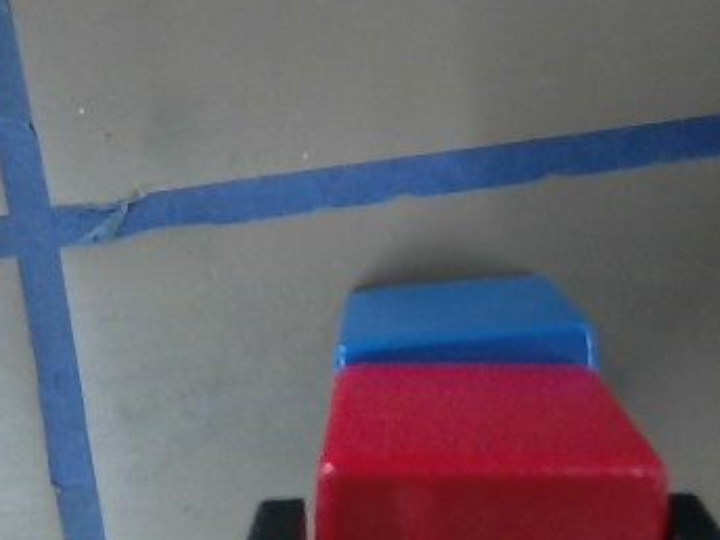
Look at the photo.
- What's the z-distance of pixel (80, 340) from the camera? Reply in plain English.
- Roughly 23.4 cm.
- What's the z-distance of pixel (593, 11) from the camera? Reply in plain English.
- Roughly 21.7 cm.
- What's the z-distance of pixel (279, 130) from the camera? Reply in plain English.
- Roughly 22.4 cm.
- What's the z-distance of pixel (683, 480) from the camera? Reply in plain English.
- Roughly 23.7 cm.
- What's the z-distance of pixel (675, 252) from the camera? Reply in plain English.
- Roughly 22.7 cm.
